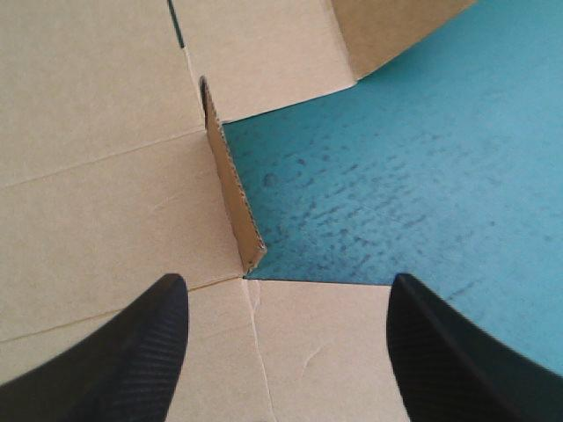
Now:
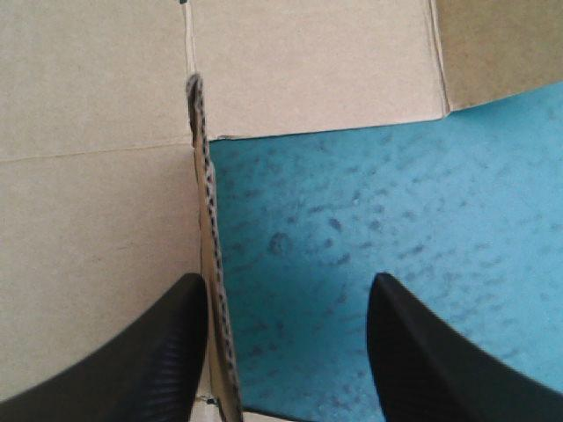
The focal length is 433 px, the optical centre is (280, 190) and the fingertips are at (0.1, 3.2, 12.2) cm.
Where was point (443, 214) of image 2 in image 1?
[365, 143]
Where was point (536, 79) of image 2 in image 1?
[396, 50]
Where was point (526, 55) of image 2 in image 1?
[388, 37]
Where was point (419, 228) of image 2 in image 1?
[352, 154]
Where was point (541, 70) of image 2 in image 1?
[395, 44]
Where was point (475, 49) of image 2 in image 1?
[362, 40]
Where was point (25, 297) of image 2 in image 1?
[122, 238]
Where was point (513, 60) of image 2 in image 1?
[382, 41]
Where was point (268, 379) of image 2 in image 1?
[277, 260]
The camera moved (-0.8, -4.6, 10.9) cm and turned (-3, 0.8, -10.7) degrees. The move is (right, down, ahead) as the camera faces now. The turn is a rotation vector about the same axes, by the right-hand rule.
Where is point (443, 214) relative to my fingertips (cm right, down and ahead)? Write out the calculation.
Match in image 1: (365, 143)
Lens distortion: small
Corrected for the turn = (365, 143) rotated by (3, -0.8, 10.7) degrees = (369, 136)
Disparity in y = 136 − 214 = -78 px
Pixels from centre = 136 − 190 = -54 px
Depth = (focal length × move down − pixels from centre × move ahead) ÷ disparity = (433 × (-4.6) − (-54) × 10.9) ÷ (-78) = (-1991.8 − (-588.6)) ÷ (-78) = -1403.2 ÷ (-78) = 18.0 cm
Right of the camera = (x − centre x) × depth ÷ focal length = (443 − 280) × 18.0 ÷ 433 = 6.8 cm
Down from the camera = (y − centre y) × depth ÷ focal length = (214 − 190) × 18.0 ÷ 433 = 1.0 cm
From the fingertips = (right, down, depth) − fingertips = (6.8, 1.0, 18.0) − (0.1, 3.2, 12.2) = (6.7, -2.2, 5.8) cm
Between the fingers? no
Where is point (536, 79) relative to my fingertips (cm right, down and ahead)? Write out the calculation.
Match in image 1: (396, 50)
Lens distortion: small
Corrected for the turn = (396, 50) rotated by (3, -0.8, 10.7) degrees = (418, 49)
Disparity in x = 418 − 536 = -118 px
Pixels from centre = 418 − 280 = 138 px
Depth = (focal length × move right − pixels from centre × move ahead) ÷ disparity = (433 × (-0.8) − 138 × 10.9) ÷ (-118) = (-346.4 − 1504.2) ÷ (-118) = -1850.6 ÷ (-118) = 15.7 cm
Right of the camera ≈ 9.1 cm
Down from the camera ≈ -4.0 cm
From the fingertips = (right, down, depth) − fingertips = (9.1, -4.0, 15.7) − (0.1, 3.2, 12.2) = (9.0, -7.2, 3.5) cm
Between the fingers? no
